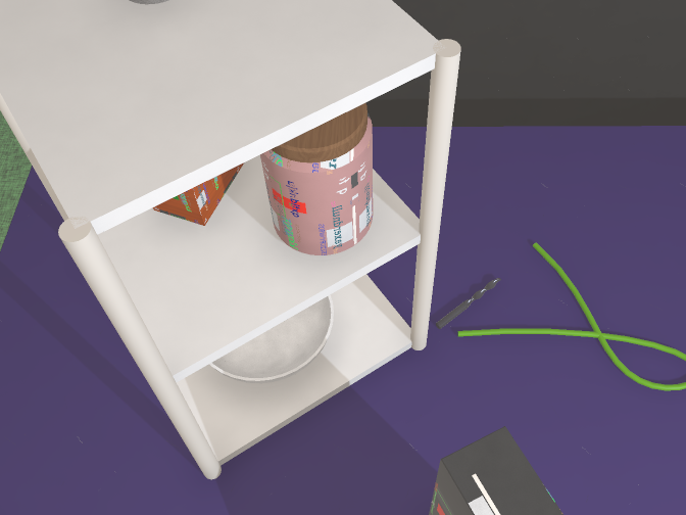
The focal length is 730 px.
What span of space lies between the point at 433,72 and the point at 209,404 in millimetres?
446

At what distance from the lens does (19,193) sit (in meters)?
1.91

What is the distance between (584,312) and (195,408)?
1.463 ft

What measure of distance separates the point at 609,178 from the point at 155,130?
0.68m

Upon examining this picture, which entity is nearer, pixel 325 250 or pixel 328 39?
pixel 328 39

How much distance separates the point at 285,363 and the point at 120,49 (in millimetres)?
403

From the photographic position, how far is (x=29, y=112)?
0.46 metres

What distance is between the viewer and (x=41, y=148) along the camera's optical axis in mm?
441

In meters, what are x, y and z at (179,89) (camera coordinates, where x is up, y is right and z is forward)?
(0.108, -0.105, 0.466)

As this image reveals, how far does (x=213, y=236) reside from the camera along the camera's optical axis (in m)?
0.65

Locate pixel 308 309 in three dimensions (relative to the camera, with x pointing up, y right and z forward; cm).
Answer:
(-5.8, -3.9, 81.6)

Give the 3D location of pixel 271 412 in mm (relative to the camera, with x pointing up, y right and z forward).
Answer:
(-163, -76, 764)

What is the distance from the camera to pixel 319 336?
0.79 meters

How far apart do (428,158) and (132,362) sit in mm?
444

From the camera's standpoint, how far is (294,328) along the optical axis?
81.5cm

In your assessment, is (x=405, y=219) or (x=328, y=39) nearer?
(x=328, y=39)

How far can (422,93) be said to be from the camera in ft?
3.69

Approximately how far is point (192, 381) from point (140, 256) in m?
0.20

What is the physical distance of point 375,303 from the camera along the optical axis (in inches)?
32.84

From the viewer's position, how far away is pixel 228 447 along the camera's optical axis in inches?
29.29
